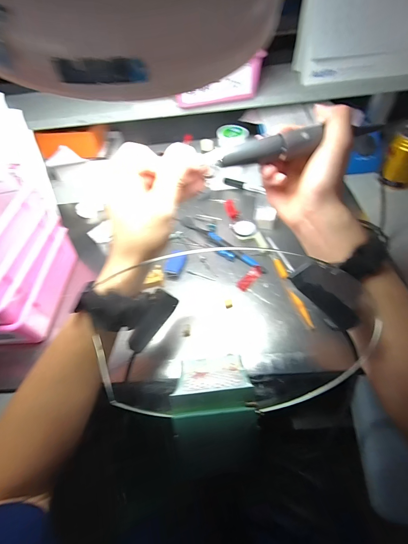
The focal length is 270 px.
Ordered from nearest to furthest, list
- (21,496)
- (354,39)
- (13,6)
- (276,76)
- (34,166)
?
(13,6)
(21,496)
(34,166)
(354,39)
(276,76)

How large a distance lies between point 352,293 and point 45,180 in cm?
40.7

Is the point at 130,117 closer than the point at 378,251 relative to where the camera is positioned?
No

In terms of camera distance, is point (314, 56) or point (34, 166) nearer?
point (34, 166)

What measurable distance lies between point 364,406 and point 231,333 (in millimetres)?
173

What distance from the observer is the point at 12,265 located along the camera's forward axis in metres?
0.313

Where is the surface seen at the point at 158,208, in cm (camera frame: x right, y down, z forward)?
(-4.0, -5.6, 23.5)

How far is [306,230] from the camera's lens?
27.8cm

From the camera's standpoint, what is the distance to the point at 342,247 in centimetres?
25.8

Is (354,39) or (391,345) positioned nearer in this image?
(391,345)

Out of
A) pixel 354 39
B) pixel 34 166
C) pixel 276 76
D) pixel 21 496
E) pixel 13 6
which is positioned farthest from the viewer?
pixel 276 76

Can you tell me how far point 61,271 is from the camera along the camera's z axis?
39.6cm

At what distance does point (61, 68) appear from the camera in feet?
0.430

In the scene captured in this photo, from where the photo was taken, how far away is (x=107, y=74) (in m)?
0.134

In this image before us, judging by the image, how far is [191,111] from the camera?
19.61 inches

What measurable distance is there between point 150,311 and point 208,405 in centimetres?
10.8

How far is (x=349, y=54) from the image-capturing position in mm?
458

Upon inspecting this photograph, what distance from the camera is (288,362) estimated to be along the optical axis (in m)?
0.321

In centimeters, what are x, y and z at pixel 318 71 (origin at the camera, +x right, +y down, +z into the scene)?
(20.4, -35.5, 47.5)

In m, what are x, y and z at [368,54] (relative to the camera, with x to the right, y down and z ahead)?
(0.282, -0.374, 0.460)

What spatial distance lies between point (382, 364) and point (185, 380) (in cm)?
19.5

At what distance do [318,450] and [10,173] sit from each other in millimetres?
531

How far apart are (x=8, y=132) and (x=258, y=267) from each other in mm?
371
